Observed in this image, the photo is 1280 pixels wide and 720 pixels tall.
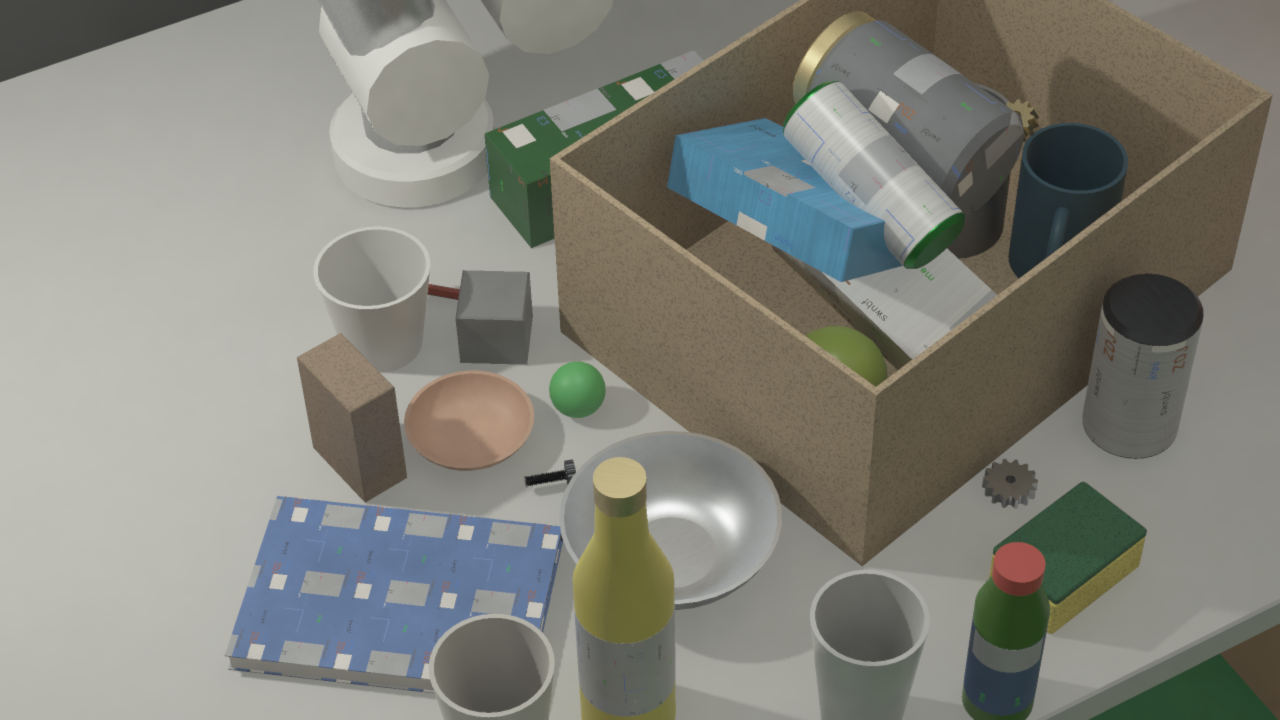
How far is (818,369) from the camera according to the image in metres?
1.479

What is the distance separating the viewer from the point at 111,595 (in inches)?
61.55

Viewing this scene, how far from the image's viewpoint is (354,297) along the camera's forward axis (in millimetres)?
1711

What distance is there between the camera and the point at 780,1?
1.975 metres

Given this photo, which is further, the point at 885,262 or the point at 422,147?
the point at 422,147

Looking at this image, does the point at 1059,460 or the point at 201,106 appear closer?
the point at 1059,460

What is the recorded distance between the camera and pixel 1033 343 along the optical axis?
5.146ft

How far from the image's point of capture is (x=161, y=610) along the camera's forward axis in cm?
155.4

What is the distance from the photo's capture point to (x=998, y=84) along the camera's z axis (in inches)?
72.16

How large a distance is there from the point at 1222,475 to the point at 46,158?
0.930 m

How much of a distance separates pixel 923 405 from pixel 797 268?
228 millimetres

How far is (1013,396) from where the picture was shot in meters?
1.593

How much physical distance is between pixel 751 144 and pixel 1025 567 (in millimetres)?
410

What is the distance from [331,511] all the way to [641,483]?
0.341 metres

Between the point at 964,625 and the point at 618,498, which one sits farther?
the point at 964,625

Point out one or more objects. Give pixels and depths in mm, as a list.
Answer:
- bowl (469, 420): 1657 mm
- box (778, 198): 1589 mm

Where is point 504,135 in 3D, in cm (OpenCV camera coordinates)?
(-10.1, -16.8, 176.6)

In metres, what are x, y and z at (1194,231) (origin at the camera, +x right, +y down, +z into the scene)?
(0.390, -0.090, 1.660)
